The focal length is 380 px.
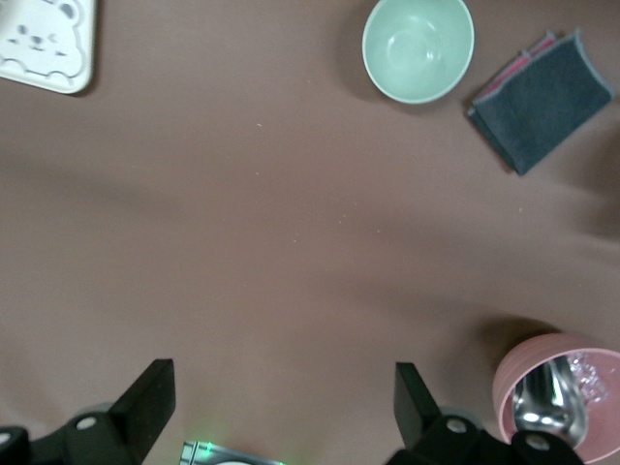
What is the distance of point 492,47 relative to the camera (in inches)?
17.64

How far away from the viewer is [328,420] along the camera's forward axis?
62.5 centimetres

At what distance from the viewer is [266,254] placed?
1.766ft

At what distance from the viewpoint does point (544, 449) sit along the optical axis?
9.2 cm

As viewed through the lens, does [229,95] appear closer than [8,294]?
Yes

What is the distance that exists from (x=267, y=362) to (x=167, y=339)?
6.41 inches

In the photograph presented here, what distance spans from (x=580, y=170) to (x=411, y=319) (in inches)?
11.98

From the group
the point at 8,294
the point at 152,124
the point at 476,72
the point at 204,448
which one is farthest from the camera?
the point at 204,448

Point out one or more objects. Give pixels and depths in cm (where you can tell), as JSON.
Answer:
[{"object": "tray", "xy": [49, 44], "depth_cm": 46.0}, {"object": "pink cup", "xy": [612, 411]}]

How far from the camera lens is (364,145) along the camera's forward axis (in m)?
0.488

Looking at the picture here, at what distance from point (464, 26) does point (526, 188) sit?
0.740 feet

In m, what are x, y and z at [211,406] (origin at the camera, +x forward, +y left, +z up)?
(0.625, 0.169, -0.289)

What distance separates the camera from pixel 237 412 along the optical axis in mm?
627

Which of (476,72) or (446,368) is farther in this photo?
(446,368)

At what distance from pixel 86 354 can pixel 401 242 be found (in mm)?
528

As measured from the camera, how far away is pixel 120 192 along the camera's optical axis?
51.7 cm

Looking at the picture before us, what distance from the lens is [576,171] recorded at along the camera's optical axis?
490 mm

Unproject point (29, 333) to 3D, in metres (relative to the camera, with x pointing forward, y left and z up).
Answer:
(0.592, 0.451, -0.159)
